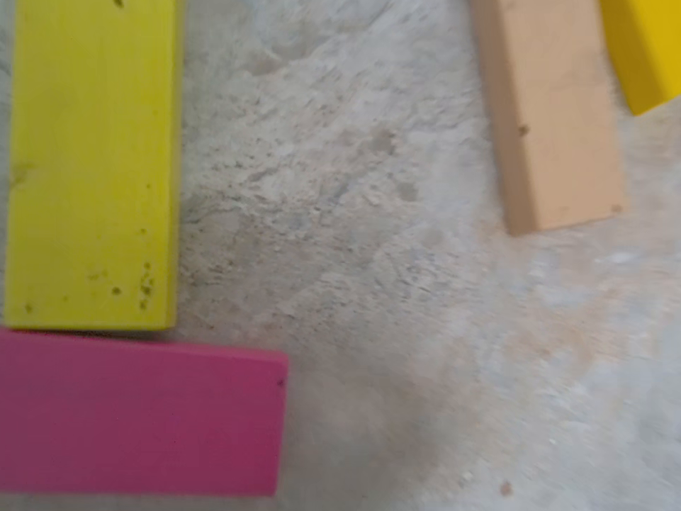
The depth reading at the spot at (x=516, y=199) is 12 cm.
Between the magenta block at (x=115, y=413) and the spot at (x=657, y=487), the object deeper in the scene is the spot at (x=657, y=487).
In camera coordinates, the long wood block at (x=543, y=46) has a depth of 12 cm.
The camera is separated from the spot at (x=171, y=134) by 10 cm.
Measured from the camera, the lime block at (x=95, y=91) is 10 cm away.
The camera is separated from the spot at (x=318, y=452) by 11 cm.
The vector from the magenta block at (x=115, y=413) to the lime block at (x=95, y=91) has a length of 6 cm.
